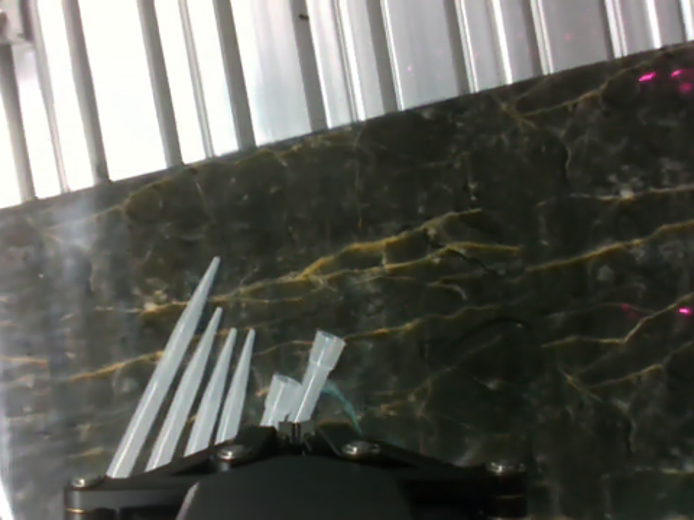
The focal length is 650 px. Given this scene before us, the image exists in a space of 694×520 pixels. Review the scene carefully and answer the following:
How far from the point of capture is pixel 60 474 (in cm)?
33.9

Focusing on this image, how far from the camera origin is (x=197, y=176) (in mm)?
342

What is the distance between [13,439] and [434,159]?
26.7cm

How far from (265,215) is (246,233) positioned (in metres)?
0.014

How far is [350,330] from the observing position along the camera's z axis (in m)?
0.346

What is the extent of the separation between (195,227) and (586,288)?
0.208 metres

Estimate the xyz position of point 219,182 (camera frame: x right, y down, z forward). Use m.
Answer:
(-0.068, -0.041, 0.343)

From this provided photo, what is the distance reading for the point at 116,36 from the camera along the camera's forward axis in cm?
34.2

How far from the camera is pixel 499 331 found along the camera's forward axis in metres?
0.350

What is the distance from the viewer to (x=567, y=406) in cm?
35.3

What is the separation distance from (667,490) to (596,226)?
0.471 ft

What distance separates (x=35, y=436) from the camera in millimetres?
338

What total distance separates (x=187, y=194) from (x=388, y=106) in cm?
11.7

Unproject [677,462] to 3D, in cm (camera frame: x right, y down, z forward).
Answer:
(17.2, 10.6, 35.6)

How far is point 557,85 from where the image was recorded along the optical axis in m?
0.351

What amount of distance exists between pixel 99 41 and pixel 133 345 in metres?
0.163

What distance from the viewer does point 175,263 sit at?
342 mm

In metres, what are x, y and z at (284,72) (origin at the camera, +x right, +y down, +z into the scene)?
(-0.034, -0.100, 0.346)
